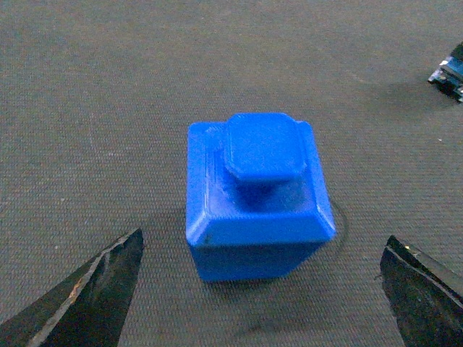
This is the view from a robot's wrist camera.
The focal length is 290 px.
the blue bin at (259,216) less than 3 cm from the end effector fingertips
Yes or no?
Yes.
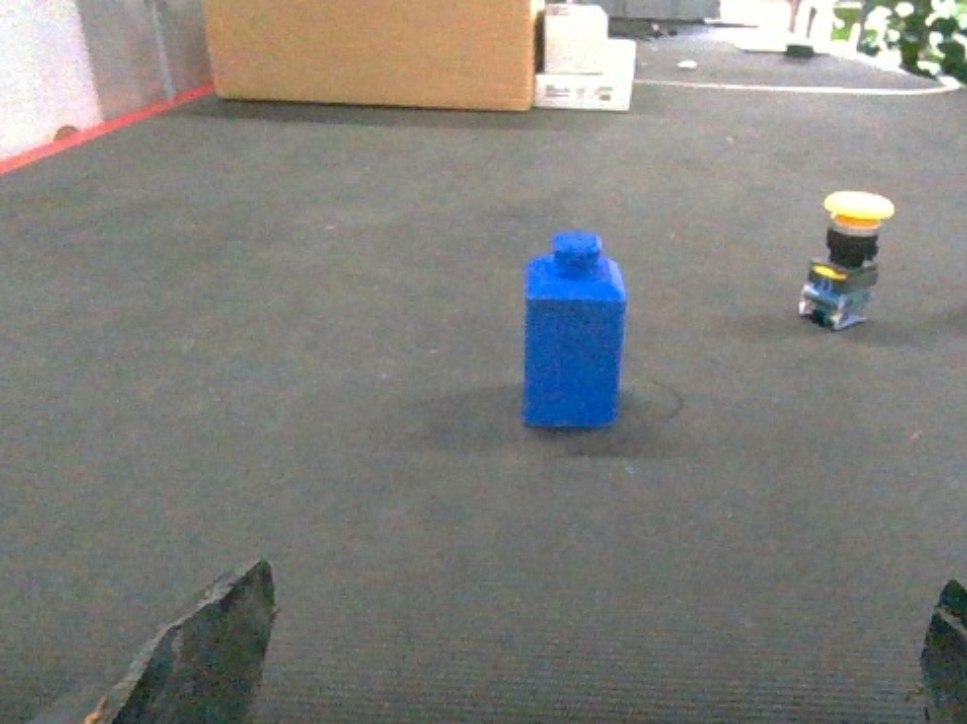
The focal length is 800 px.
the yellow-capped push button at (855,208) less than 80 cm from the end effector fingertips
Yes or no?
Yes.
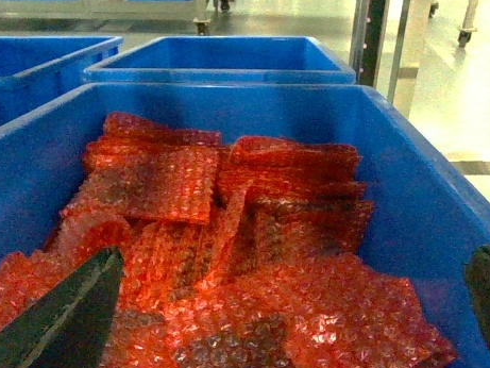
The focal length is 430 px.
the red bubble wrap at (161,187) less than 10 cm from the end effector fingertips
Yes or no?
No.
